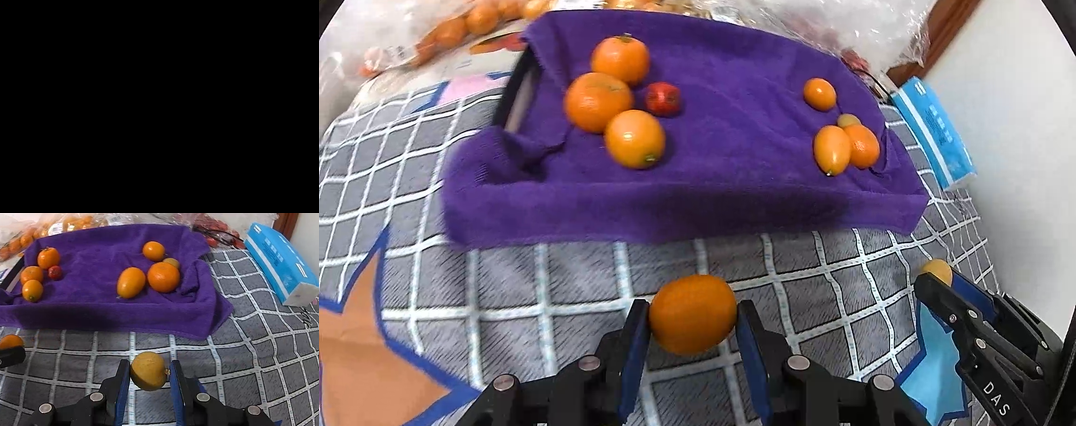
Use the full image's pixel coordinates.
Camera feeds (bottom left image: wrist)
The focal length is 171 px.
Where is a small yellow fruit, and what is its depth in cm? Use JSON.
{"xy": [149, 375], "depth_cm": 10.9}
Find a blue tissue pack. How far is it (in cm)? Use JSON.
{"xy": [282, 263], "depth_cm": 18.6}
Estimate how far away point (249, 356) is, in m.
0.15
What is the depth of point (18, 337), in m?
0.15
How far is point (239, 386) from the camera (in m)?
0.14
